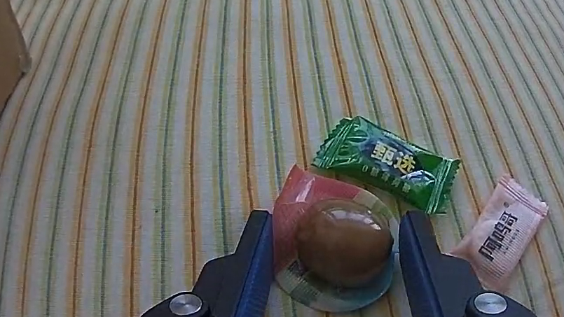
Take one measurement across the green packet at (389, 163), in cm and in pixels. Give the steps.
Actual size ~ 4.6 cm
Edge pixels: (326, 137), (451, 189)
Size in the image = sqrt((451 - 326)**2 + (189 - 137)**2) = 135 px
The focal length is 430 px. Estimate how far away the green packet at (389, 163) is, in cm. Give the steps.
Distance from the camera = focal length * actual size / size in the image = 430 * 4.6 / 135 = 14.7 cm
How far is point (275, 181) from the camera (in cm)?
13.7
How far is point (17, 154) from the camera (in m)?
0.125
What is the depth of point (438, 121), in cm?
16.3
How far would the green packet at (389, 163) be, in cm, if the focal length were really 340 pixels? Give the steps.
Distance from the camera = focal length * actual size / size in the image = 340 * 4.6 / 135 = 11.6 cm
